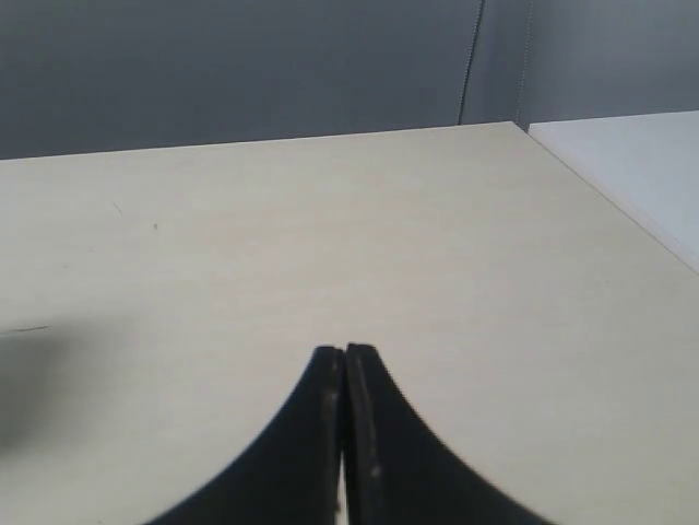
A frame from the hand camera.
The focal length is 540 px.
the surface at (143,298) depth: 41.8 centimetres
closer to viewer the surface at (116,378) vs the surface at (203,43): The surface at (116,378)
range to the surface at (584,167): 59.8 centimetres
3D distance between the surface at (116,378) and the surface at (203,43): 57.5 centimetres
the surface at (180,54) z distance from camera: 78.4 centimetres
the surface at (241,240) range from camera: 48.4 centimetres
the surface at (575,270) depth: 45.1 centimetres
